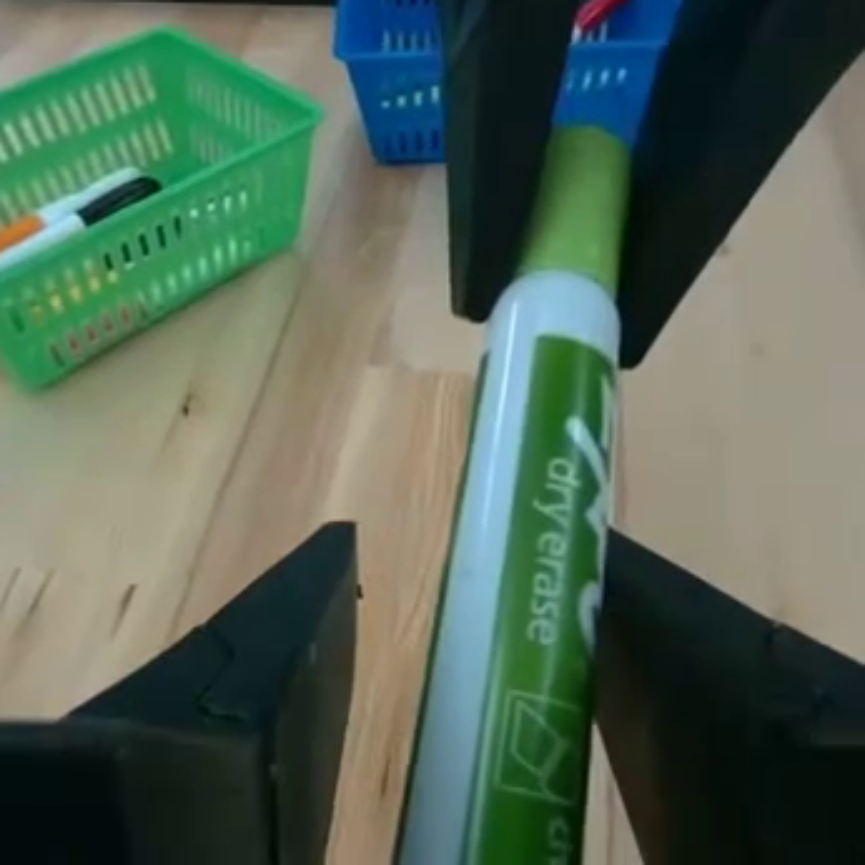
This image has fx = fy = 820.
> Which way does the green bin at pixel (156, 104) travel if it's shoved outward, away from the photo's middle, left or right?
left
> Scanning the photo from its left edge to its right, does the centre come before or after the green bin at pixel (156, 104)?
after
